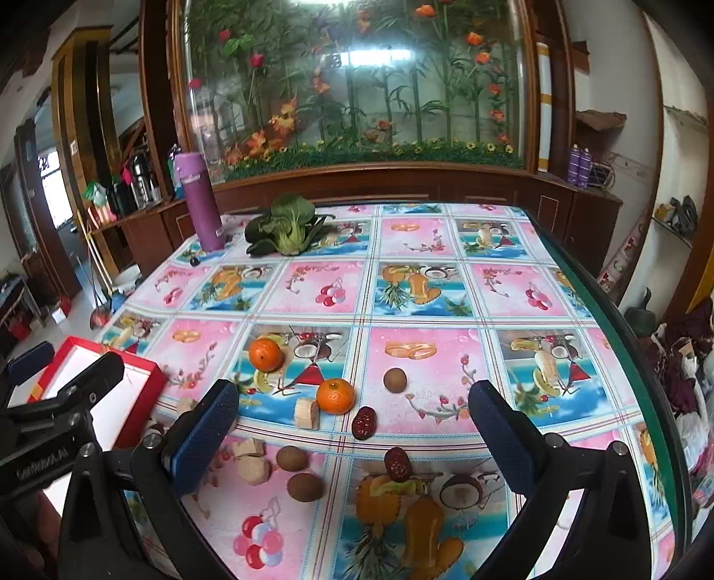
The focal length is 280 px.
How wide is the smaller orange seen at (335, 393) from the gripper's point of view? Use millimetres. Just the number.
33
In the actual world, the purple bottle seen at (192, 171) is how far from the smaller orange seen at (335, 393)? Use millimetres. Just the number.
490
